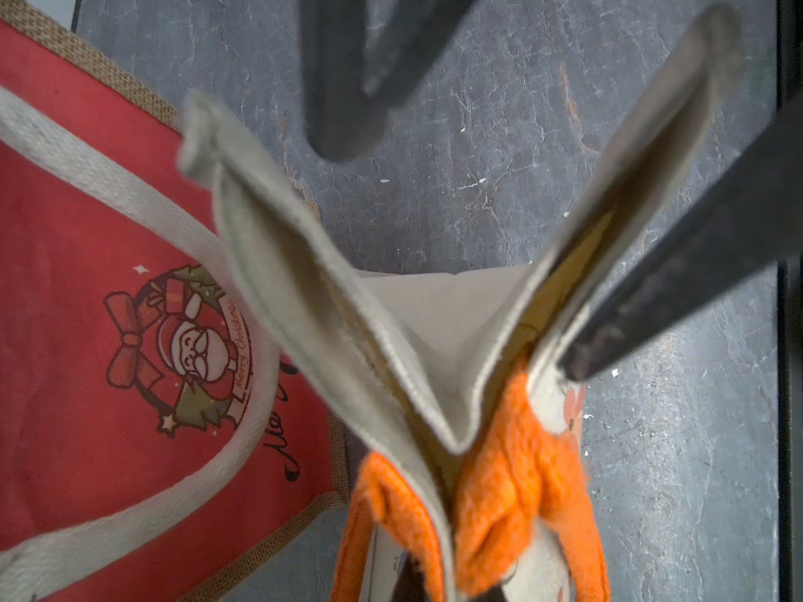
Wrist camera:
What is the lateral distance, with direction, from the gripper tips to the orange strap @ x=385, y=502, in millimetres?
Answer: Left 12 mm.
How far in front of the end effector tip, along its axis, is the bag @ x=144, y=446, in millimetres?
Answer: 67 mm.
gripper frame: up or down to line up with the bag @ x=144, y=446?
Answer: Down.
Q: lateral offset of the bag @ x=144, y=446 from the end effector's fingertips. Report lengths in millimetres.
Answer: Left 150 mm.
